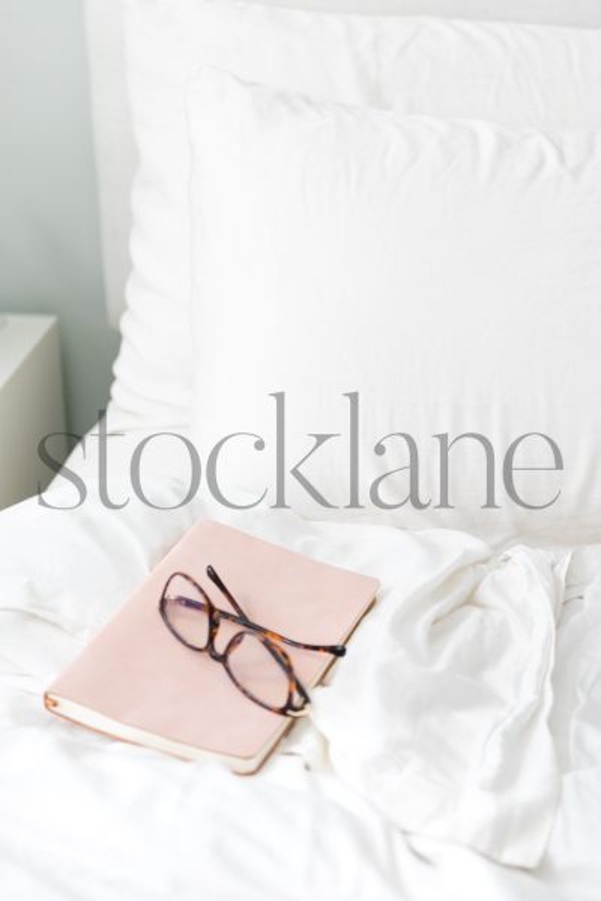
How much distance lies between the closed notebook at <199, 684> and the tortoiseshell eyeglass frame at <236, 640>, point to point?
around 0.04m
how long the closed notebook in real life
around 0.22m
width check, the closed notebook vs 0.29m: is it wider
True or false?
false
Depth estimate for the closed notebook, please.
around 1.23m
